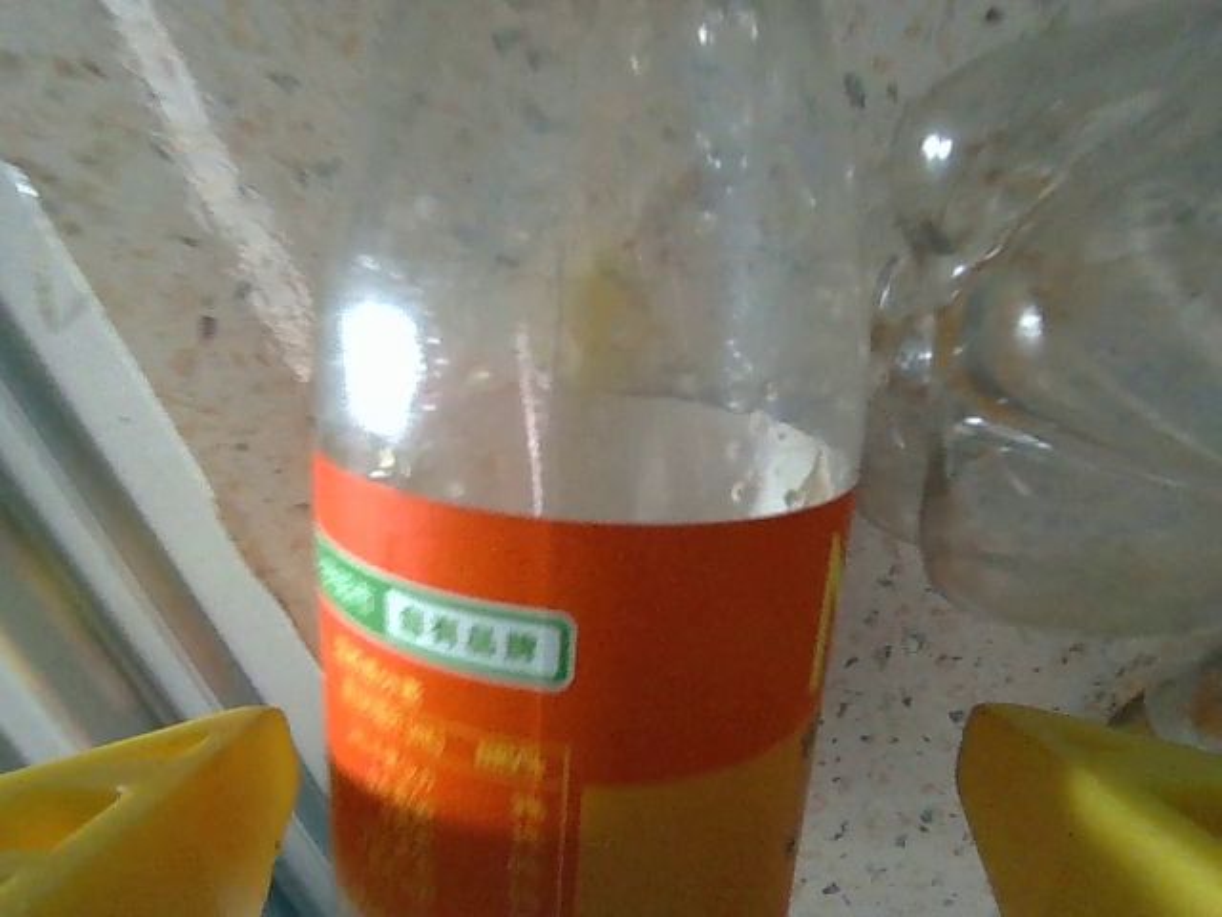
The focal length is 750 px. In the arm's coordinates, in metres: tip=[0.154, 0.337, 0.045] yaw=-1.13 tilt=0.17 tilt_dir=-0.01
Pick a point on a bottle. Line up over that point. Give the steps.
Bottle: at (596, 319)
Where the gripper would land: (624, 743)
Gap right in the picture ≈ -0.001 m
Gap up in the picture ≈ 0.049 m
Picture right, in the arm's axes = (cos(yaw), sin(yaw)) = (cos(-1.13), sin(-1.13)) = (0.427, -0.904)
Picture up, in the arm's axes = (-sin(yaw), cos(yaw)) = (0.904, 0.427)
Move = gap right * picture right + gap up * picture up = -0.001 * (0.427, -0.904) + 0.049 * (0.904, 0.427) = (0.044, 0.022) m
Target = tip + move = (0.154, 0.337) + (0.044, 0.022) = (0.198, 0.359) m
Length of the move = sqrt(0.044^2 + 0.022^2) = 0.049 m
Lined up before the move (within 0.02 m)? 0.049 >= 0.02, so no
